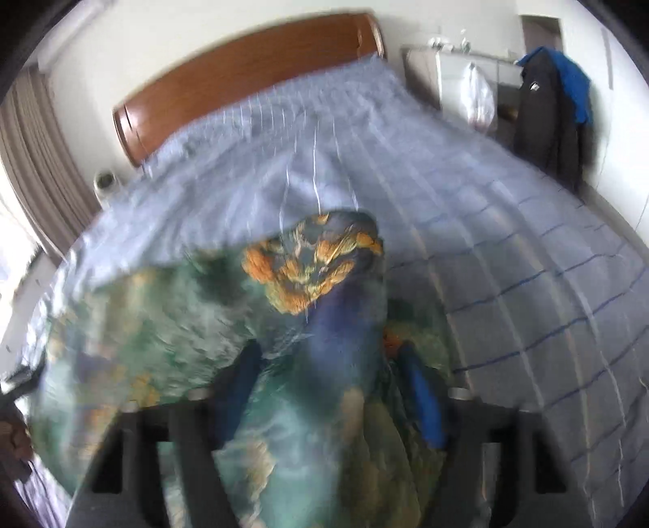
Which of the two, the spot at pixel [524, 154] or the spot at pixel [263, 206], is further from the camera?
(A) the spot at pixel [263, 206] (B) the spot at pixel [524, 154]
B
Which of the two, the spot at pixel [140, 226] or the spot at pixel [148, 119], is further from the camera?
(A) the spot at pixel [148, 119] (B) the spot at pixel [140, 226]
A
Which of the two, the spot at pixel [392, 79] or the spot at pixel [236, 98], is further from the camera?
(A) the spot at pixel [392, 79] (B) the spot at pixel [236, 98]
B
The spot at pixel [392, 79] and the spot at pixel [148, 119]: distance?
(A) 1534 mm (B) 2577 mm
A
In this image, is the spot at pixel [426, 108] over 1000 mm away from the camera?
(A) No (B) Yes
A
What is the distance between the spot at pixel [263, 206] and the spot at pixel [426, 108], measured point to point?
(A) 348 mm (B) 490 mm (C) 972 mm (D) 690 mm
D
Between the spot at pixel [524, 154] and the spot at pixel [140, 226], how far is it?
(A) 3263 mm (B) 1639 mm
B
